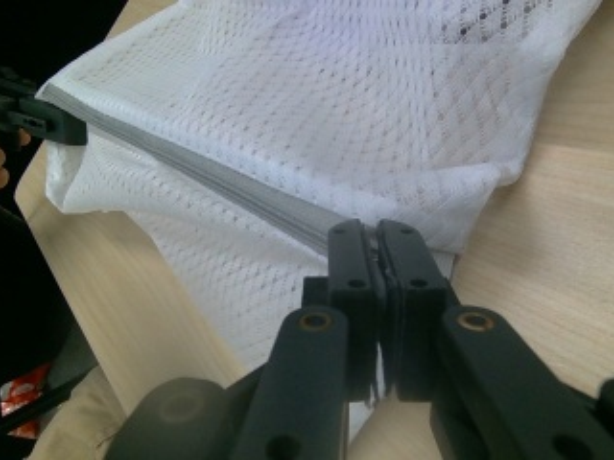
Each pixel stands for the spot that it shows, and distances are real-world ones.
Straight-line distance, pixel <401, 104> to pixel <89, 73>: 7.2 inches.
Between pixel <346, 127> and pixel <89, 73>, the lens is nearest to pixel <346, 127>.
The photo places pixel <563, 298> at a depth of 4.9 inches.
